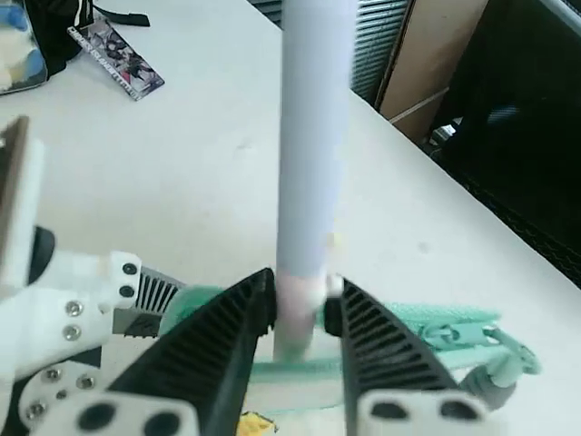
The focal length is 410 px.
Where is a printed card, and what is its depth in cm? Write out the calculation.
Position in the image: (116, 50)
Opposite edges: (87, 26), (149, 92)
Span in the image = √((149 − 87)² + (92 − 26)²) = 91 px
Actual span ≈ 10.1 cm
Distance from the camera = focal length × actual span ÷ span in the image = 410 × 10.1 ÷ 91 = 45.5 cm
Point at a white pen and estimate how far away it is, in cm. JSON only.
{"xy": [304, 154], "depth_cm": 10.1}
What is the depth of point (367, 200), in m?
0.438
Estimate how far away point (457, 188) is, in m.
0.477
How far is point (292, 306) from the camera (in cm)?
12.5
